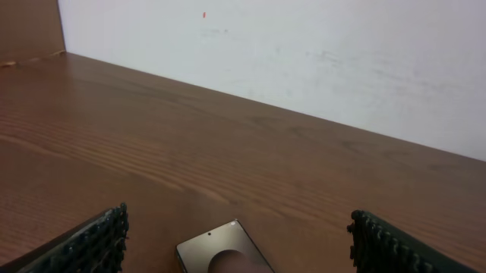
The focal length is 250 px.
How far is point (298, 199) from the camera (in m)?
0.356
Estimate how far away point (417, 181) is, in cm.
46.7
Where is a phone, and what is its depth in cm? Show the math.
Location: (222, 251)
Edge pixels: (177, 246), (255, 246)
Size in the image = 255 - 177 = 78 px
Actual size: about 8.1 cm
Distance = focal length * actual size / size in the image = 250 * 8.1 / 78 = 26.0 cm
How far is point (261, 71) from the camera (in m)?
0.576
